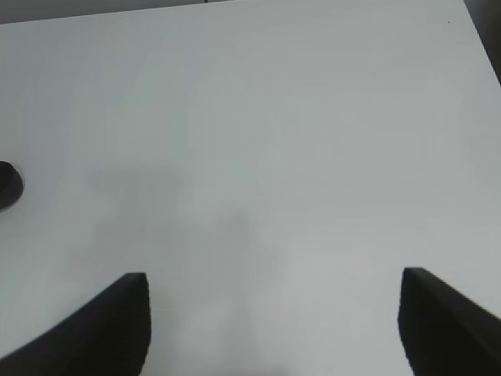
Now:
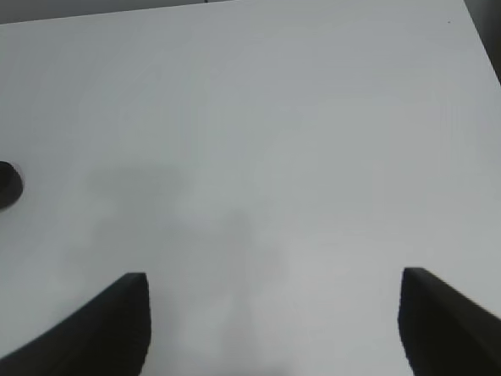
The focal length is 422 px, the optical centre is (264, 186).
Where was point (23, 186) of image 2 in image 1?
[23, 186]
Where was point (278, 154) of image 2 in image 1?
[277, 154]
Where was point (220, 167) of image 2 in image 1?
[220, 167]
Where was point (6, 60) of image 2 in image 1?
[6, 59]
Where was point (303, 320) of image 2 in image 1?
[302, 320]
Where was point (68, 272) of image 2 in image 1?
[67, 272]
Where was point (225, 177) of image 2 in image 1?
[225, 177]
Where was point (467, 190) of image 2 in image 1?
[466, 190]
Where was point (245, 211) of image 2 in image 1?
[245, 211]
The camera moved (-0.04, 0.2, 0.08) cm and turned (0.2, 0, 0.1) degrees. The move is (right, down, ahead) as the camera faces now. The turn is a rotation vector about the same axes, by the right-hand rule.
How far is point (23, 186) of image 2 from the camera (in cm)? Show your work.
Match in image 1: (23, 186)
Lens distortion: small
Corrected for the turn = (23, 186) rotated by (-0.2, 0, -0.1) degrees = (23, 188)
Shift in y = 188 - 186 = 2 px, too small to triangulate
Depth by eye ≈ 44.8 cm
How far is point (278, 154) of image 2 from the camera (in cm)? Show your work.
Match in image 1: (277, 154)
Lens distortion: small
Corrected for the turn = (277, 154) rotated by (-0.2, 0, -0.1) degrees = (277, 155)
Shift in x = 277 - 278 = -1 px, too small to triangulate
Depth by eye ≈ 45.5 cm
